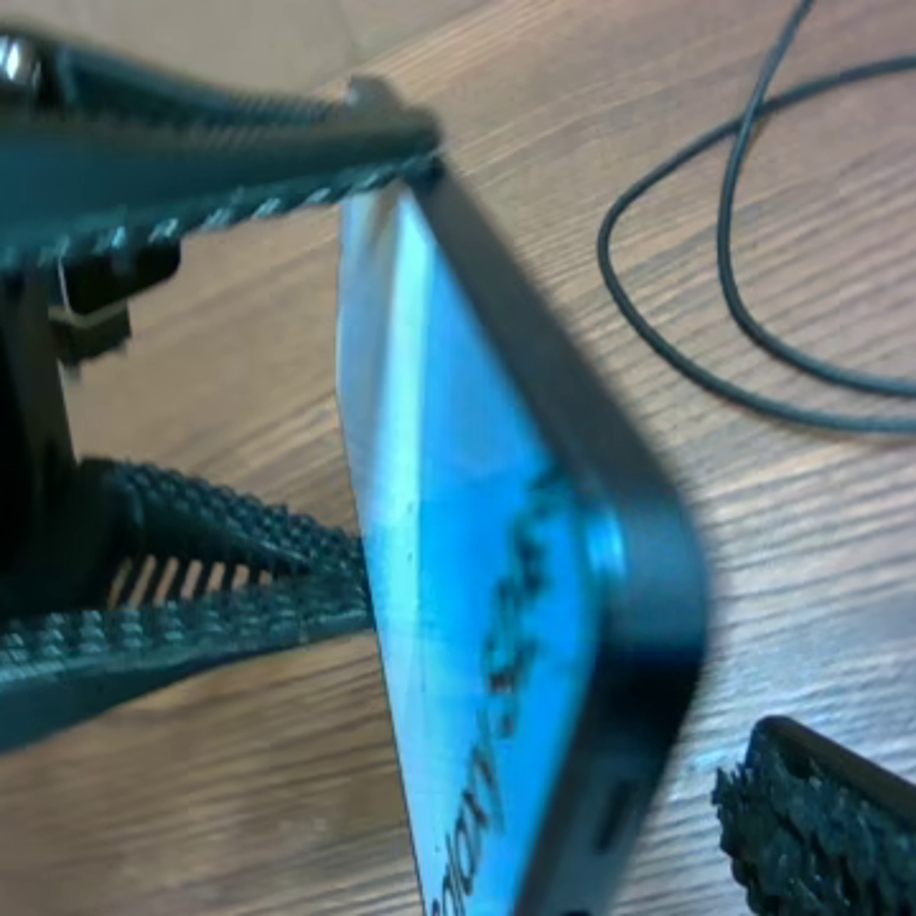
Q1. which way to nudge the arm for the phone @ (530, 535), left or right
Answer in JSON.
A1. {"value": "right"}

